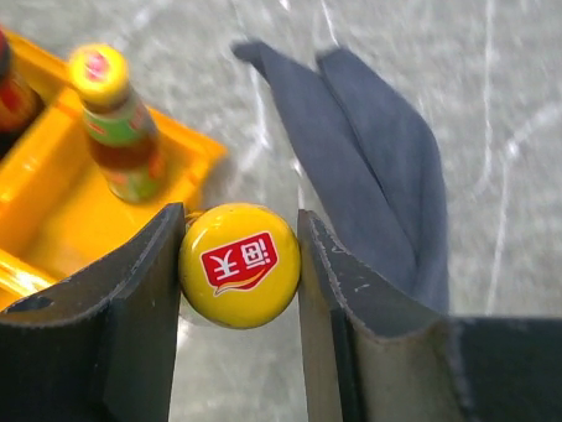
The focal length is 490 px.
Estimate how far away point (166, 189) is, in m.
0.45
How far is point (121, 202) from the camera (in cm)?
43.8
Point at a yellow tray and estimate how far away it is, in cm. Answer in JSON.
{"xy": [46, 217], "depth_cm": 42.0}
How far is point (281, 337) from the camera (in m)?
0.41
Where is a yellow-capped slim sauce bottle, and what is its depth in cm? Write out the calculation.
Position in the image: (123, 134)
Endpoints: (86, 136), (146, 108)
Apparent size = sqrt((146 - 86)^2 + (136 - 108)^2) = 66 px
Real size: about 4.4 cm
Depth = focal length * real size / apparent size = 490 * 4.4 / 66 = 32.7 cm
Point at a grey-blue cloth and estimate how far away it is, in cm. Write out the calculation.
Position in the image: (368, 152)
Endpoints: (317, 64), (449, 296)
Apparent size = sqrt((449 - 317)^2 + (296 - 64)^2) = 267 px
Real size: about 25.5 cm
Depth = focal length * real size / apparent size = 490 * 25.5 / 267 = 46.8 cm
